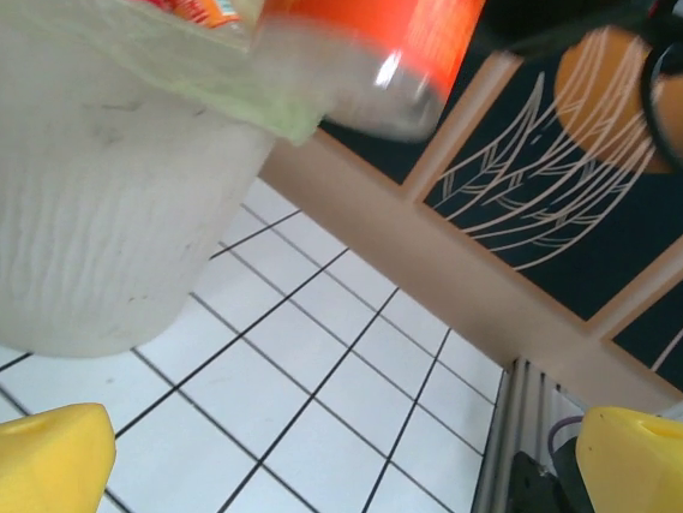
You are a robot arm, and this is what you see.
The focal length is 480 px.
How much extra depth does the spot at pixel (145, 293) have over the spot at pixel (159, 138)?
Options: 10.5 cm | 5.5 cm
10.5 cm
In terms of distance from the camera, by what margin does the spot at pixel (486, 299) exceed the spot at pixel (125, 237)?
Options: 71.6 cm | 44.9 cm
44.9 cm
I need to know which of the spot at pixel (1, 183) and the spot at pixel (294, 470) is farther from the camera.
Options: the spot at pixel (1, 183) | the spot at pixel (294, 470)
the spot at pixel (294, 470)
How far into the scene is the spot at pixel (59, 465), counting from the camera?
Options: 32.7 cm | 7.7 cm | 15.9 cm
7.7 cm
